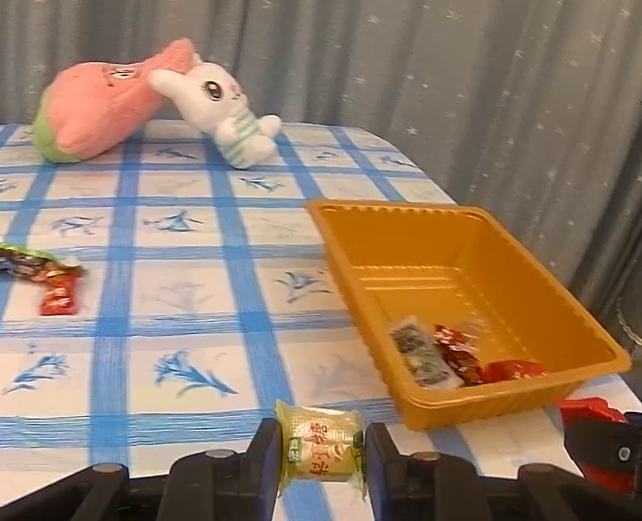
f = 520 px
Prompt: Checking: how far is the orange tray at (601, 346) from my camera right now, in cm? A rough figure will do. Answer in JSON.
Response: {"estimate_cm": 38}

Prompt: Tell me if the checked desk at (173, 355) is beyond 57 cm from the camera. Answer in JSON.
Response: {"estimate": false}

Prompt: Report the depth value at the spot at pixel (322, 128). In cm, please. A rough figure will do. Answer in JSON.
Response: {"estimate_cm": 92}

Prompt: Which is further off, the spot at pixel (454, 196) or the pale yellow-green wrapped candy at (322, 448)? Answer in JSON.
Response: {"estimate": "spot at pixel (454, 196)"}

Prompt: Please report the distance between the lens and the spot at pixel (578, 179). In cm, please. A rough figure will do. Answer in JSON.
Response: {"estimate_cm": 118}

